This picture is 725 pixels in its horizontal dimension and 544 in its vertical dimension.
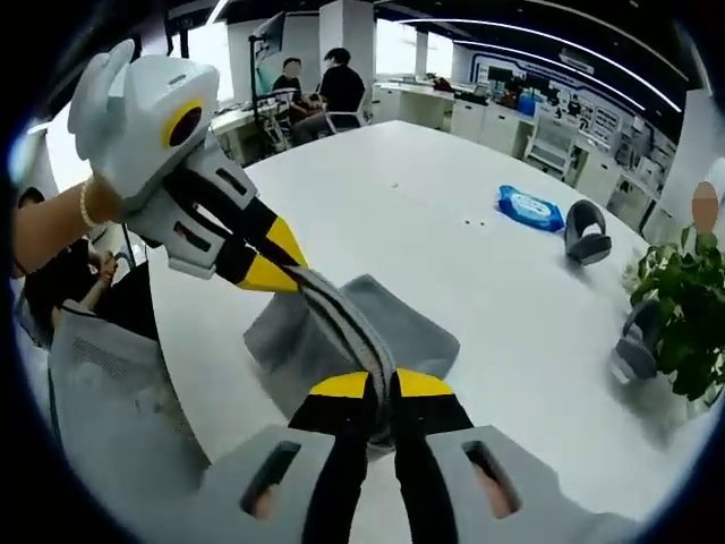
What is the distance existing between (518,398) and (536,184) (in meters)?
0.689

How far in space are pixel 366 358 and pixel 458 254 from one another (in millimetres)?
322

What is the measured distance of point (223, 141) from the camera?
2082 millimetres

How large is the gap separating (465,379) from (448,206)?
367mm

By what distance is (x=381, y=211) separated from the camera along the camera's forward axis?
48.1 cm

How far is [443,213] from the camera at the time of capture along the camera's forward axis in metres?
0.479

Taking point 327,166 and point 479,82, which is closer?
point 327,166

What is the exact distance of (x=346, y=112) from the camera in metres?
1.886

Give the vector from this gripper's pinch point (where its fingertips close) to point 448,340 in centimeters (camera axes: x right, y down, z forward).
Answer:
(8.0, 4.1, 15.4)

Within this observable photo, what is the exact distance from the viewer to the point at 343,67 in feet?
5.373

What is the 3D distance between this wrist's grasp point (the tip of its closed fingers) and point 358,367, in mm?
22

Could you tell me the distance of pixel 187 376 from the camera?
0.757 feet

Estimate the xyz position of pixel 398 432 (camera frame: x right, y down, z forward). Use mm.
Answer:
(7, 52, 60)

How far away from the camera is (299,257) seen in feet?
0.565

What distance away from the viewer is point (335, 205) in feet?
1.632

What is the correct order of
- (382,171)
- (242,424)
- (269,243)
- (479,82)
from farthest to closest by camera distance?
(479,82)
(382,171)
(242,424)
(269,243)

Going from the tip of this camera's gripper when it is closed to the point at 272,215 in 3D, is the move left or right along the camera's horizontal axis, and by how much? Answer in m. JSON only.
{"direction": "left", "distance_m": 0.085}

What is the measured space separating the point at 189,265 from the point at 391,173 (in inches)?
22.59

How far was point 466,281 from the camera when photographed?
35.5cm

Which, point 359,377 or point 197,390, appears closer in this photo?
point 359,377

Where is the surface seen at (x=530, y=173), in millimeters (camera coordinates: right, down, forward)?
(558, -326, 687)

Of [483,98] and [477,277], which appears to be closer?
[477,277]

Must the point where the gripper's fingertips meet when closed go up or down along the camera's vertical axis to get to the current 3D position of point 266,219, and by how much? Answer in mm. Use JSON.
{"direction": "up", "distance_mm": 87}

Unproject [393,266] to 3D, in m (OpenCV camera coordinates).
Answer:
(0.028, 0.004, 0.376)

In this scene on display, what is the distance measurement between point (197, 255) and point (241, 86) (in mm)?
4823

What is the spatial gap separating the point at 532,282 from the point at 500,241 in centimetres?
10.8

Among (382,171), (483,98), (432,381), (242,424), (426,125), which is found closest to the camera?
(432,381)
